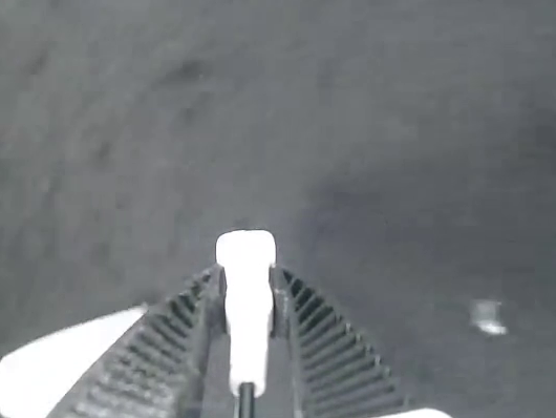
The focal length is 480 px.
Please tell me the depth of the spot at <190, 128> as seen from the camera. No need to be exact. 16 centimeters
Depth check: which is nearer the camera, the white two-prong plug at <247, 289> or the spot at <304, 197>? the white two-prong plug at <247, 289>
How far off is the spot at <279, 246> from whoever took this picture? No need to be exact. 16 centimeters
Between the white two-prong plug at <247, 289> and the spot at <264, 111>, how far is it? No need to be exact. 7 centimeters
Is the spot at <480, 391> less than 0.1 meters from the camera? no
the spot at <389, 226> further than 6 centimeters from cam yes
